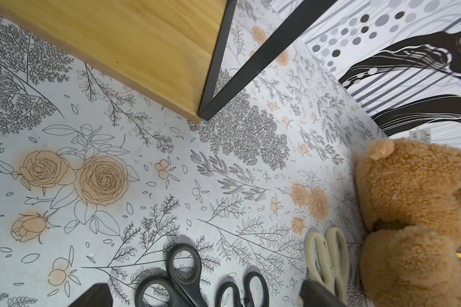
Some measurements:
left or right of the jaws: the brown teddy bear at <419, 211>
Right.
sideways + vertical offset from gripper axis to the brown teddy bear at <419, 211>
11.0 in right / 2.9 in down.
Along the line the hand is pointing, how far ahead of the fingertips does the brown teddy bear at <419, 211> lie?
6.1 in.
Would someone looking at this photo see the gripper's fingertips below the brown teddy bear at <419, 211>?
Yes.
